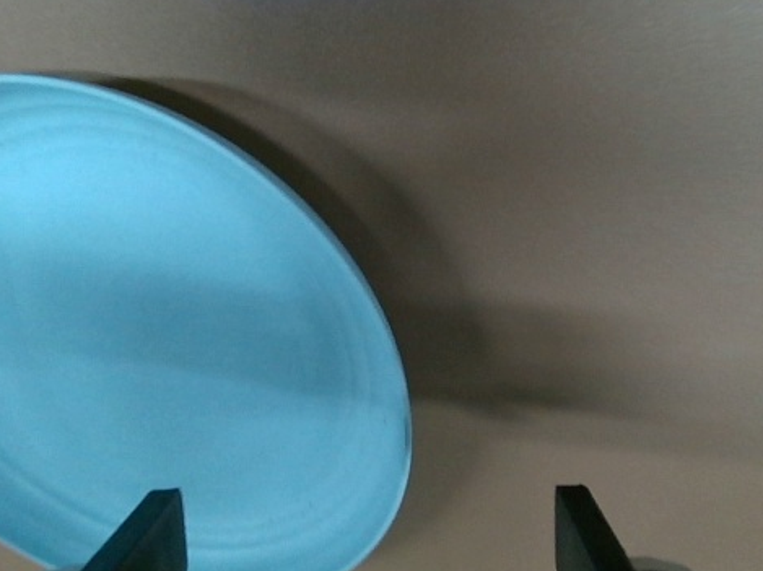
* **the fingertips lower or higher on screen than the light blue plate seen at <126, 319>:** lower
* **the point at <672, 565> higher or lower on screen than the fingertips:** lower
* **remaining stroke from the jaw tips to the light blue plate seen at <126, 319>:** 5 centimetres
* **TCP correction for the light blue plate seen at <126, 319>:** 9 centimetres to the left, then 4 centimetres up
